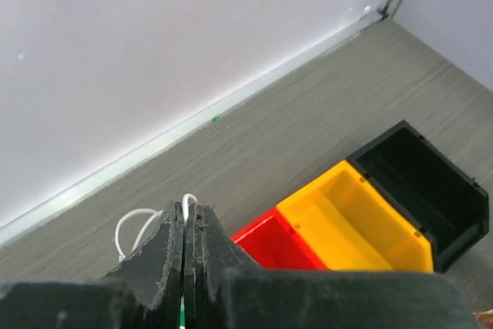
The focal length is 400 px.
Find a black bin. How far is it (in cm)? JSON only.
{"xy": [437, 198], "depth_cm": 56.7}
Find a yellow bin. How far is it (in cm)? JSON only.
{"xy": [356, 231], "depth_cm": 55.0}
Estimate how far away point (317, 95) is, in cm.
67.9
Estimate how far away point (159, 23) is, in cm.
45.5
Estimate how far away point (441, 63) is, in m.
0.738
